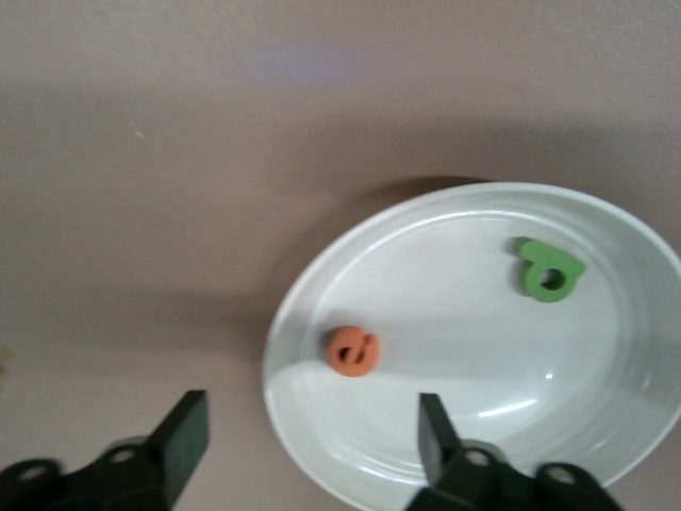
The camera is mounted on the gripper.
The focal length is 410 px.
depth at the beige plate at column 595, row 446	9in.
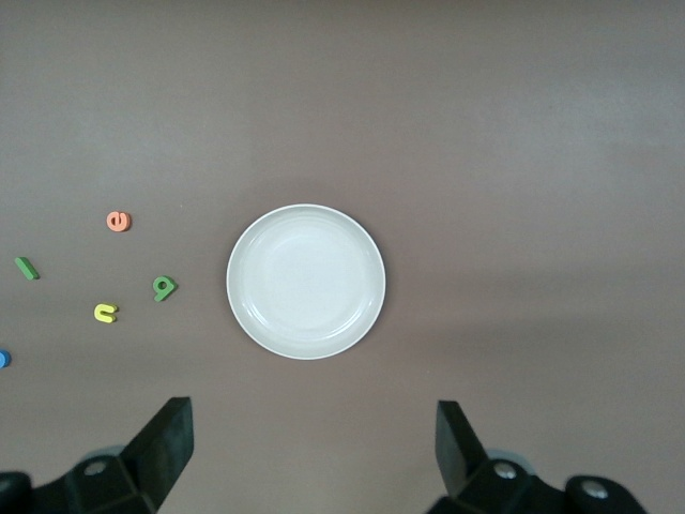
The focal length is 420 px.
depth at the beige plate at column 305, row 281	21in.
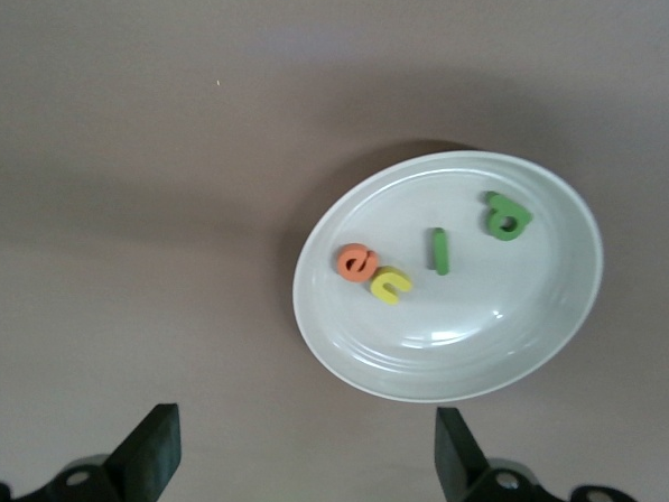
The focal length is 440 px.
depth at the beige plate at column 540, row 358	12in.
